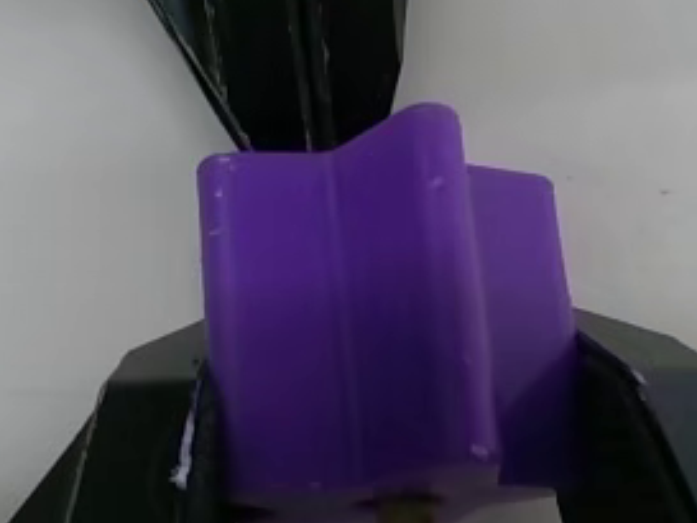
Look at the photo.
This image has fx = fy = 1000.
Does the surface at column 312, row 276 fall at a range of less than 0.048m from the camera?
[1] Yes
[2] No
[2] No
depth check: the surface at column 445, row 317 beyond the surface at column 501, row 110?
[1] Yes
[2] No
[2] No
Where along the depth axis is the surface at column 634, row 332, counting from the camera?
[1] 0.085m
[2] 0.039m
[1] 0.085m
